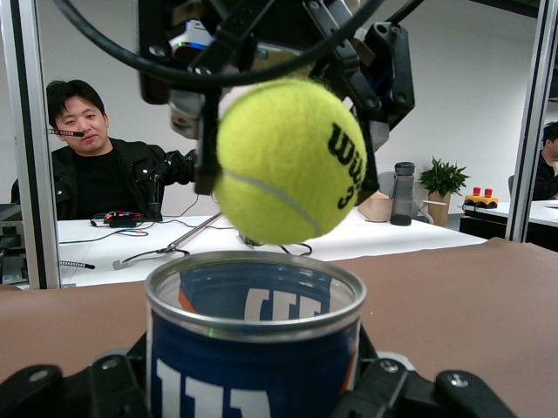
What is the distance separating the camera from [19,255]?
0.622m

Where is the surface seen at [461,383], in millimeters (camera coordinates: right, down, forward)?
(54, 51, 100)

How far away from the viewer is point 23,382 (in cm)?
9.7

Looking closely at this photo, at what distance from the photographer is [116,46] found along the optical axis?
0.133m

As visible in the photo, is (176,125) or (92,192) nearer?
(176,125)

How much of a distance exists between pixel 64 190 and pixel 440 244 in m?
1.435

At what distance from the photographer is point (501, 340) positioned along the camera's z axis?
0.469 meters

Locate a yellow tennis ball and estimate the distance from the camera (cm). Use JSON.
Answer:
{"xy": [288, 160], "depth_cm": 13.1}

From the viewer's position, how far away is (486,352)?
439mm

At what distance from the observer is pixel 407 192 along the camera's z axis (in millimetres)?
1288

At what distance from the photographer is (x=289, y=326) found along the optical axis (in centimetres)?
9.7

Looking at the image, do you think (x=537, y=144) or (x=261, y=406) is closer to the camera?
(x=261, y=406)

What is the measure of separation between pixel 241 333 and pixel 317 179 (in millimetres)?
69

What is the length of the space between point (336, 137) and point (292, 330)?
0.077 m

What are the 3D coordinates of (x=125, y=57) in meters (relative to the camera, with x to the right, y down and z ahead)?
(-0.063, -0.062, 0.135)

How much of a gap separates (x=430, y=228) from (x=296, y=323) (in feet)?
4.143

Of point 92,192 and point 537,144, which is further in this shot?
point 92,192

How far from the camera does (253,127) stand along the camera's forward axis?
0.132 m
